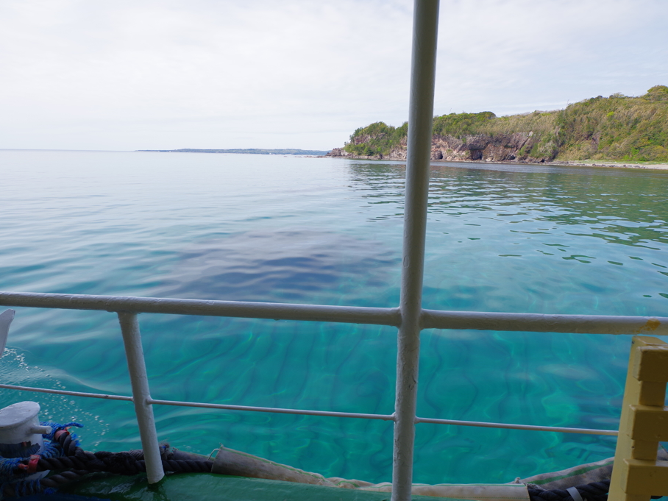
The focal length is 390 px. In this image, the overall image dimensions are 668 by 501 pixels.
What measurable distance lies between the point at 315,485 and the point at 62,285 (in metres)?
6.09

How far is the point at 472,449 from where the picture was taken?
3004 mm

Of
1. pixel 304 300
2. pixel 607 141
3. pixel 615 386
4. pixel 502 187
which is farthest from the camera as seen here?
pixel 607 141

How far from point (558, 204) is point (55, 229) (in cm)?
1463

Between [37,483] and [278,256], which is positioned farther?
[278,256]

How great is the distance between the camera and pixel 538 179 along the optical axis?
2143cm

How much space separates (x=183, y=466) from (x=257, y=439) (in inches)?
91.0

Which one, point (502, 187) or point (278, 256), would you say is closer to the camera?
point (278, 256)

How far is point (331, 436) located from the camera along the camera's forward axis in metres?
3.22

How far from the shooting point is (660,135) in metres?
22.0

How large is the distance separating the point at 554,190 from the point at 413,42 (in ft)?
61.1

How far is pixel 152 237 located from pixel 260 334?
4.96 meters

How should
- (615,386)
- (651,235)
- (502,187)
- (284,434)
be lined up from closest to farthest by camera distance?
(284,434) → (615,386) → (651,235) → (502,187)

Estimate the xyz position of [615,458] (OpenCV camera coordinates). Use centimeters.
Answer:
(52, 39, 72)

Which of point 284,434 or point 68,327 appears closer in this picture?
point 284,434

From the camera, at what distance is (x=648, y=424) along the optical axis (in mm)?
619

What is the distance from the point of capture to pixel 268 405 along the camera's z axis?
11.9ft

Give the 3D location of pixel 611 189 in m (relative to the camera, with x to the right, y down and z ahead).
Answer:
(11.80, -2.59, 16.45)

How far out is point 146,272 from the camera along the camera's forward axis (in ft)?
21.5

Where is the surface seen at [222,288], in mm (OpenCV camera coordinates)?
(-1742, 598, 6106)

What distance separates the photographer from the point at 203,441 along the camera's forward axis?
3.16 metres

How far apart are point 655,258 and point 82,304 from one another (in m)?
10.00

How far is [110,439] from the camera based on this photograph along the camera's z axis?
306 centimetres
